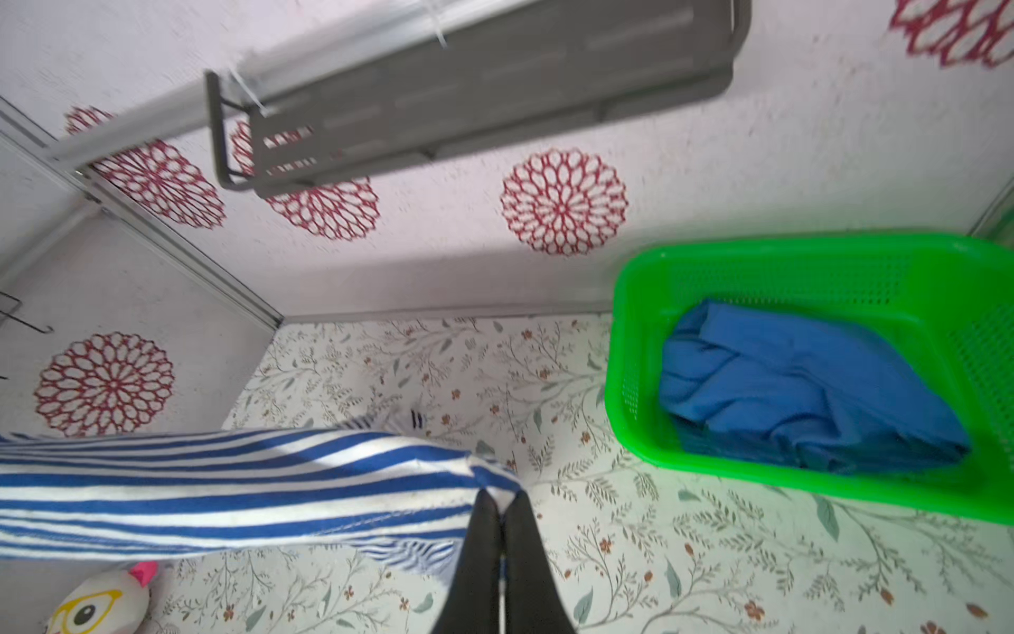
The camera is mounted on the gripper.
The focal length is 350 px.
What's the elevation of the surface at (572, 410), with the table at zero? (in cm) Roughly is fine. Its height is 0 centimetres.
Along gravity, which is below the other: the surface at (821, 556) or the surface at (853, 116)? The surface at (821, 556) is lower.
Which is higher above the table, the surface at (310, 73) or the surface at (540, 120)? It's the surface at (310, 73).
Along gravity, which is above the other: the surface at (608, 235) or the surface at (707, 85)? It's the surface at (707, 85).
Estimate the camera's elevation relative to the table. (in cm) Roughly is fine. It's 48 centimetres up.
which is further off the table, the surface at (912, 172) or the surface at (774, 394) The surface at (912, 172) is higher.
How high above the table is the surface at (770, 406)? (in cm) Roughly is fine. Its height is 5 centimetres.
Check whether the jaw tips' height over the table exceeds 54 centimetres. No
